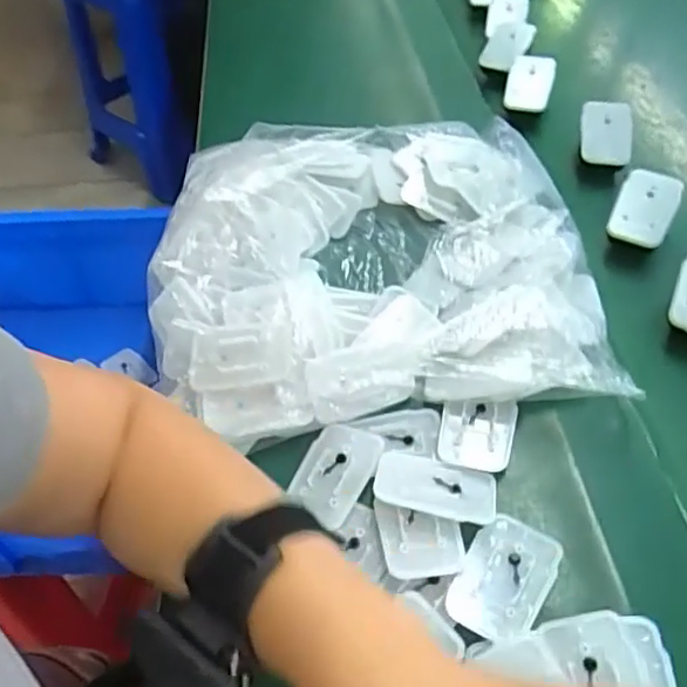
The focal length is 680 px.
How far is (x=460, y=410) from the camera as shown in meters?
0.44

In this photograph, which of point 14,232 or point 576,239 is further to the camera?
point 14,232

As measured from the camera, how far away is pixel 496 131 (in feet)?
1.61

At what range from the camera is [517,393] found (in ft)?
1.38

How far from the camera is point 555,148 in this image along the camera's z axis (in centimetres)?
62.8

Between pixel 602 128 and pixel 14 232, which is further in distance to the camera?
pixel 14 232

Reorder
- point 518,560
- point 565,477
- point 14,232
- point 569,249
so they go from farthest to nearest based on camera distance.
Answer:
1. point 14,232
2. point 569,249
3. point 565,477
4. point 518,560

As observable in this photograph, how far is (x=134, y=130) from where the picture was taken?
1.58 metres

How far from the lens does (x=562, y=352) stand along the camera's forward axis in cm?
43.6

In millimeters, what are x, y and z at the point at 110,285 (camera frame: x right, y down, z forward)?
(-275, -69, 802)

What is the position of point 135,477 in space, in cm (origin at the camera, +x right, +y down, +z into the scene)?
(-9.8, 6.3, 32.1)

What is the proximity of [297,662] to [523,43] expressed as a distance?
0.63 metres

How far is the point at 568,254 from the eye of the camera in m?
0.48

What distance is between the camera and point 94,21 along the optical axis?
147.9 centimetres

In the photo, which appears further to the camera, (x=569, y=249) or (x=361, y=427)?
(x=569, y=249)

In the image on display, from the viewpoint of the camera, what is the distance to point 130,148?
162.9 cm

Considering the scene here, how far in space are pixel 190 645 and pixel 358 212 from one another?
1.240 feet

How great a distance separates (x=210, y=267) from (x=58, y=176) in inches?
58.64

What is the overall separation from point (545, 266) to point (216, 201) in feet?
0.80

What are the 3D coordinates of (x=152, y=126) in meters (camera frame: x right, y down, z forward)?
(-0.427, -0.488, 1.523)

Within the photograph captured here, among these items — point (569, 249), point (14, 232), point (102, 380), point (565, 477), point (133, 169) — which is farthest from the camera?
point (133, 169)

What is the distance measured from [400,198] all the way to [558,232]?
0.449ft

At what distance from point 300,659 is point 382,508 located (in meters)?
0.14
